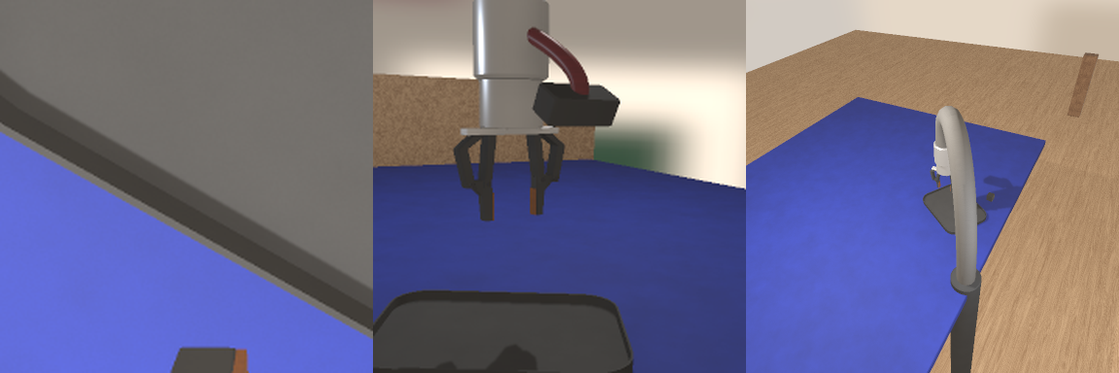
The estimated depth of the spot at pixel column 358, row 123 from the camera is 204 mm.
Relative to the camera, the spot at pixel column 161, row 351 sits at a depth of 247 mm.
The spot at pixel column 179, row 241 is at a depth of 230 mm.
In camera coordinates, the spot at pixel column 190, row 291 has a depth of 236 mm.
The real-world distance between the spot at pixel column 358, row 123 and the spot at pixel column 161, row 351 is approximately 87 mm.
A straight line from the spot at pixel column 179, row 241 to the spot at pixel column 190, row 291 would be 15 mm long.
